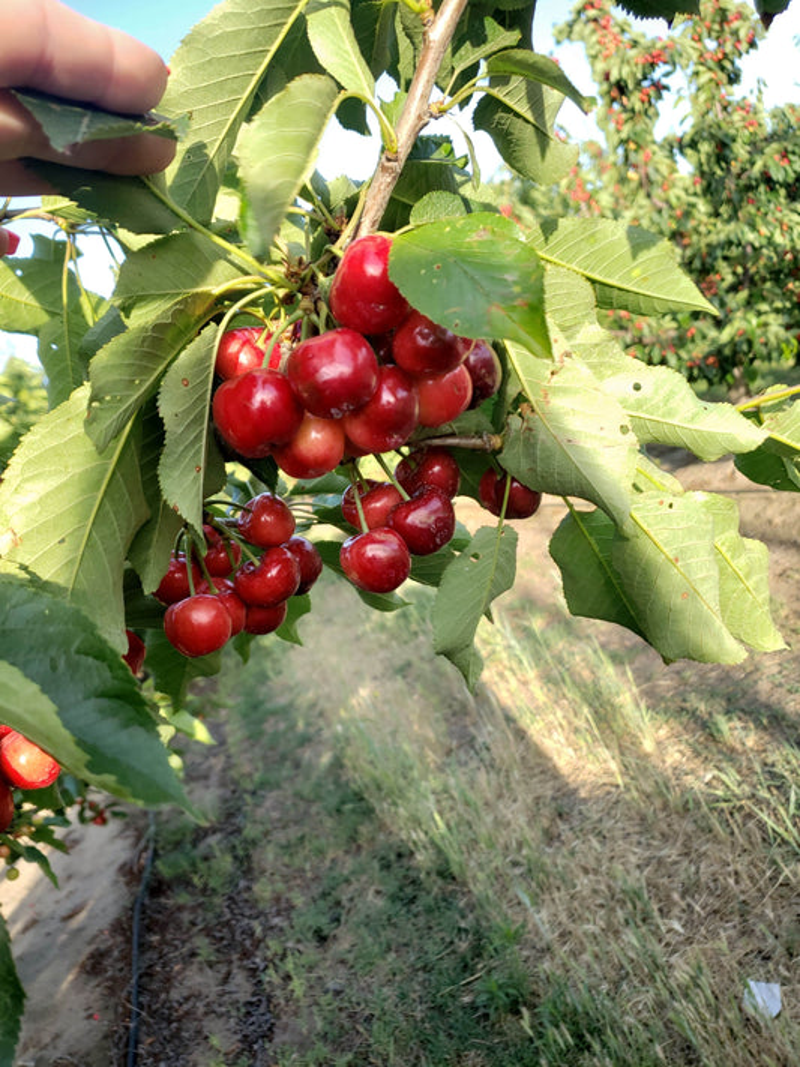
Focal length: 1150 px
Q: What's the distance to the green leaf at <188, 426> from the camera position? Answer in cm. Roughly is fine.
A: ~32 centimetres
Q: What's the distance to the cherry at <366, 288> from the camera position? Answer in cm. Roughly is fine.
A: ~29 centimetres
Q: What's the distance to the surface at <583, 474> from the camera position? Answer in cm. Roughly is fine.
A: ~31 centimetres
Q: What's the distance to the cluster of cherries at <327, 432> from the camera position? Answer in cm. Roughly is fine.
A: ~32 centimetres
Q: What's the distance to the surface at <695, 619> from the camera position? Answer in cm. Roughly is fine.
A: ~35 centimetres
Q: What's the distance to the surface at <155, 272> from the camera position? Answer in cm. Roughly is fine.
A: ~32 centimetres
